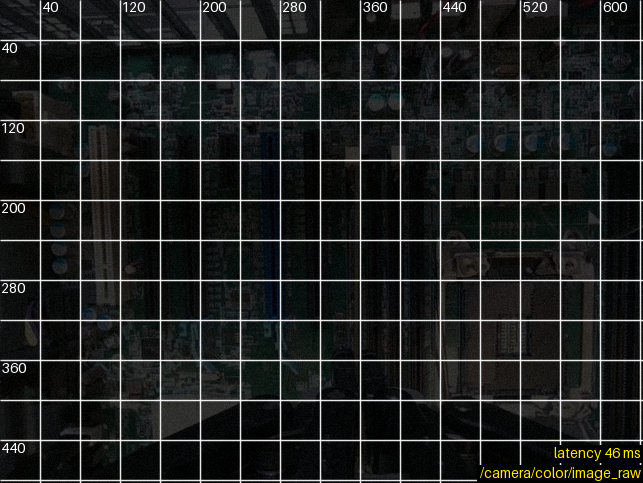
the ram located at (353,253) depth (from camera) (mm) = 193
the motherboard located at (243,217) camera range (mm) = 198
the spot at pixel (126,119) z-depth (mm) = 197
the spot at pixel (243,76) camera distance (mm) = 194
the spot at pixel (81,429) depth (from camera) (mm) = 202
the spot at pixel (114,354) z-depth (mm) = 205
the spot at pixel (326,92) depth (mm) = 192
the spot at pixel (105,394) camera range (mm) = 207
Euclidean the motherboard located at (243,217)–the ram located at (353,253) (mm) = 58
